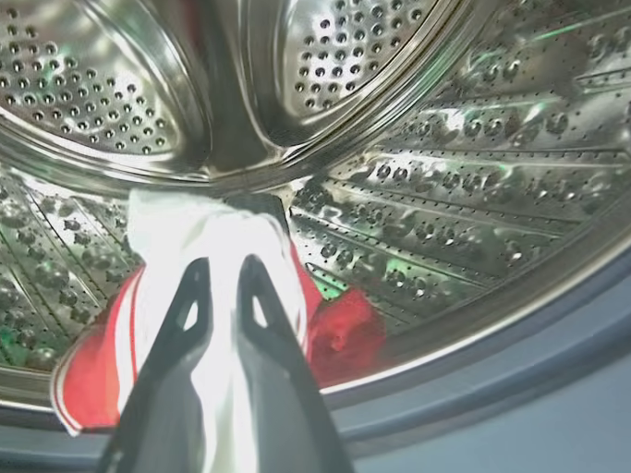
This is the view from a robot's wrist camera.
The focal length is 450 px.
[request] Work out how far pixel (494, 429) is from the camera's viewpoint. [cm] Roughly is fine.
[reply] roughly 20 cm
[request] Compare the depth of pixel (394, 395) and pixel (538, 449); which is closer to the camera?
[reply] pixel (538, 449)
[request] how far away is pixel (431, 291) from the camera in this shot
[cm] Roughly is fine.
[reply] roughly 28 cm
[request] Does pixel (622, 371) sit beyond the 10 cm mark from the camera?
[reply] yep
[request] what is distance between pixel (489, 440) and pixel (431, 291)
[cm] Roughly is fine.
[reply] roughly 10 cm
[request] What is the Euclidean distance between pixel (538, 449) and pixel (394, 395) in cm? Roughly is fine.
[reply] roughly 6 cm
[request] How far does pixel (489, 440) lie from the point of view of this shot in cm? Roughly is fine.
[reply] roughly 19 cm
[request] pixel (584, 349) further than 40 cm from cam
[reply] nope
